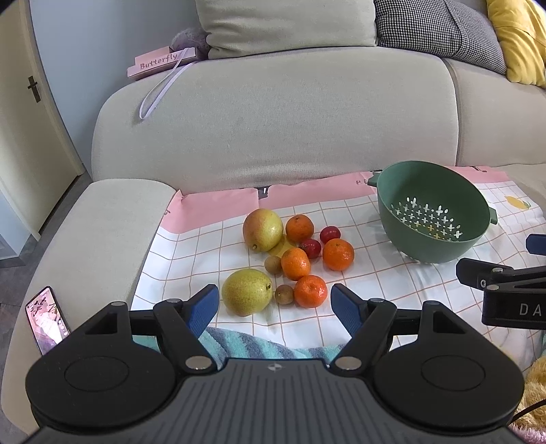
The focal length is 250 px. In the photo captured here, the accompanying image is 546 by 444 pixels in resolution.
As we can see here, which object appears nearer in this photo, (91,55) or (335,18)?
(335,18)

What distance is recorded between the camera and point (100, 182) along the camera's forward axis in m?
0.521

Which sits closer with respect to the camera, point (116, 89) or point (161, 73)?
point (161, 73)

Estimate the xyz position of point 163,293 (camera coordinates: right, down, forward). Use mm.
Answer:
(-176, 104, 370)

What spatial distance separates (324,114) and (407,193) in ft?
0.784

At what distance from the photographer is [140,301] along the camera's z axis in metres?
0.337

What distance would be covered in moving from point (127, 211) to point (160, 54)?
0.414 metres

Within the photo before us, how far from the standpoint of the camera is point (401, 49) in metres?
0.479

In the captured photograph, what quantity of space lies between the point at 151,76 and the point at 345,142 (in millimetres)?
500

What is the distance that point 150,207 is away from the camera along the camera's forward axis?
19.42 inches

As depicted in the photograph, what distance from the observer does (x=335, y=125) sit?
0.510m

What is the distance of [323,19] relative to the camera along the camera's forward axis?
16.62 inches

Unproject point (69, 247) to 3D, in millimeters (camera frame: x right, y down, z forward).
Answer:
(-395, 35, 372)

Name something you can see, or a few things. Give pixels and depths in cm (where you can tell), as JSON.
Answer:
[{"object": "phone", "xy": [46, 319]}, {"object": "armrest", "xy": [85, 239], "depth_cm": 39.2}, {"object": "checked cloth", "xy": [212, 260], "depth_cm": 40.7}, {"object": "empty green colander", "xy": [433, 191], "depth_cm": 40.5}, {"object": "sofa backrest", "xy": [273, 130], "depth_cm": 51.1}]

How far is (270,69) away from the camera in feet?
1.538

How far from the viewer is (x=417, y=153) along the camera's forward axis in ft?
1.765

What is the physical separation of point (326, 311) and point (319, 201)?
22.1cm

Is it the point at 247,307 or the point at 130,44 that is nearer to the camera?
the point at 247,307
